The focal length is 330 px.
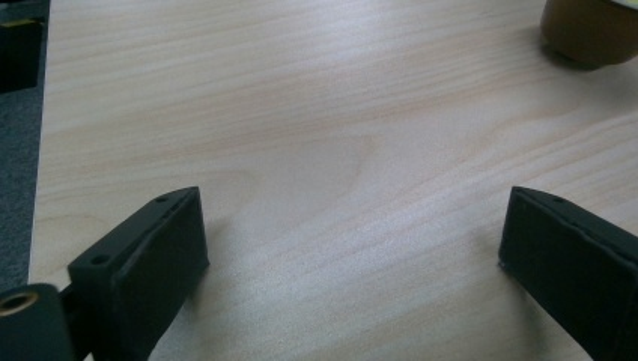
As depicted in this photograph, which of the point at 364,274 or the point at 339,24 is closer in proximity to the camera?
the point at 364,274

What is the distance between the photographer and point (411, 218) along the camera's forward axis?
0.104 m

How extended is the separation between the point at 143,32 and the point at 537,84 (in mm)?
168

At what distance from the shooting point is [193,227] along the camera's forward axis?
0.260ft

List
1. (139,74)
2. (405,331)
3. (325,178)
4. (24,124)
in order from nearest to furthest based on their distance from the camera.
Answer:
(405,331)
(325,178)
(139,74)
(24,124)

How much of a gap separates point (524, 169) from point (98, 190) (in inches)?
5.71

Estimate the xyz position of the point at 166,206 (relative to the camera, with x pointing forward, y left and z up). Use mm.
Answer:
(74, 35, -6)

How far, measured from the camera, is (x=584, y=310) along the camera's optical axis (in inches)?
2.53

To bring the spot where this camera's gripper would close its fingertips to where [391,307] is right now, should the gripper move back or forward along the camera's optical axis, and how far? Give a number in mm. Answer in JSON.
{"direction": "back", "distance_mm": 22}

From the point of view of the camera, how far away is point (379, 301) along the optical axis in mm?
93

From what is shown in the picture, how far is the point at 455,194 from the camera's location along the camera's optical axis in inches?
4.25

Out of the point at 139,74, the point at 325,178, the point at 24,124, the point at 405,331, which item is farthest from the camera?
the point at 24,124

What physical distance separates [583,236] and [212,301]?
0.090 meters

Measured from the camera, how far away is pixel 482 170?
4.41 inches

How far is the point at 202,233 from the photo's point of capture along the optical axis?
0.274 feet

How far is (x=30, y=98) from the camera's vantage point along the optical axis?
0.840m

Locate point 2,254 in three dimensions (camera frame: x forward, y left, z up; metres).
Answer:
(0.657, 0.641, -0.150)

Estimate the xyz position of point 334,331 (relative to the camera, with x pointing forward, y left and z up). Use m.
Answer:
(0.089, -0.004, -0.041)

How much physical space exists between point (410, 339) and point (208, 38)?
5.47 inches

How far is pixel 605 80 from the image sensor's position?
13.2 centimetres

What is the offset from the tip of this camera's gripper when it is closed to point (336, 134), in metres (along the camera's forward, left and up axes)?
(0.005, 0.003, 0.024)

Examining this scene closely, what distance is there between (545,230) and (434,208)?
0.119 feet

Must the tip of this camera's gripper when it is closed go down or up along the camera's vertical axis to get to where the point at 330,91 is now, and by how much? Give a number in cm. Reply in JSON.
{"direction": "up", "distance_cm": 4.3}

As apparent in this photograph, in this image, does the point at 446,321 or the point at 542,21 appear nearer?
the point at 446,321

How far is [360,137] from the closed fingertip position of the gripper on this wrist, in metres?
0.024

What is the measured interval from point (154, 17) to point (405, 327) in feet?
0.536

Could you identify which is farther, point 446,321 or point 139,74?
point 139,74
